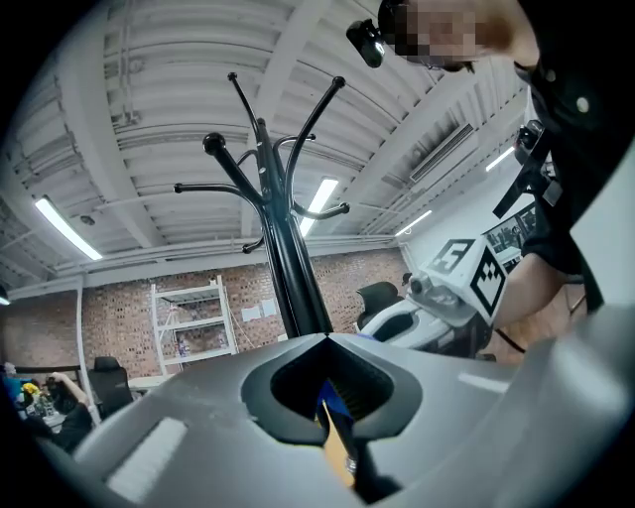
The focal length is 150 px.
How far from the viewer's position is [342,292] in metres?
3.412

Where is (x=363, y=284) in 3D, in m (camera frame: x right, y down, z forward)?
(1.050, 0.660, 3.816)

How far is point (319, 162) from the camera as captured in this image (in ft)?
6.071

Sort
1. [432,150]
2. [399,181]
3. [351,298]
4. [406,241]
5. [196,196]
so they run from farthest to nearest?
[406,241], [351,298], [399,181], [432,150], [196,196]

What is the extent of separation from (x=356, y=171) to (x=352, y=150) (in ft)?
1.397

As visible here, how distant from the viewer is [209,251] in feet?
7.234

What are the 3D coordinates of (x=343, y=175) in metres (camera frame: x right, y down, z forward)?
(0.324, -1.353, 2.201)

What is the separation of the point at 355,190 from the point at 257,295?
253.4cm

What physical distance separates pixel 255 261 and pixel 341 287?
199.2cm

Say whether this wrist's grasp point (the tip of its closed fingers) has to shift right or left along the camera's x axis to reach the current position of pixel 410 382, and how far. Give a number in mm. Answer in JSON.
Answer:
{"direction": "right", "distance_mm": 34}

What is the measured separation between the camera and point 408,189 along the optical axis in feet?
9.061

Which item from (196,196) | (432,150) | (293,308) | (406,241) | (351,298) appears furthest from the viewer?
(406,241)

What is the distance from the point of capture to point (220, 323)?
2.044 meters

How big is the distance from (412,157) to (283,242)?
10.153 feet

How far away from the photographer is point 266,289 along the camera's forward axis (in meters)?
2.660

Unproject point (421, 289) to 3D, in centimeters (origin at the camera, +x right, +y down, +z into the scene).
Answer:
(12.1, 3.7, 16.5)

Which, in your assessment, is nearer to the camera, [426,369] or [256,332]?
[426,369]

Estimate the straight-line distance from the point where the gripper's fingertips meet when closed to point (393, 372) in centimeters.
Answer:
5.9

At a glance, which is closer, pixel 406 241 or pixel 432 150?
pixel 432 150

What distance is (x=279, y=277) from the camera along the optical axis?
0.173 meters

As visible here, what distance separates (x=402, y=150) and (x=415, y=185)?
109.4 centimetres

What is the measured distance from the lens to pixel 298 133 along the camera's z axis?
1377mm

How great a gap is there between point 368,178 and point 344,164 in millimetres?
435

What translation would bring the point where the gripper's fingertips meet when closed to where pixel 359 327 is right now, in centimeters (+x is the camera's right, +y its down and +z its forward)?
(18.8, 32.1, 65.0)

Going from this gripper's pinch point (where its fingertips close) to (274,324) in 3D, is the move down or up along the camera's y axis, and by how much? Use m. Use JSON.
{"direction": "down", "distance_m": 1.120}

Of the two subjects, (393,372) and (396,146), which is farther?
(396,146)

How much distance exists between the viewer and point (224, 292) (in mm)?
2220
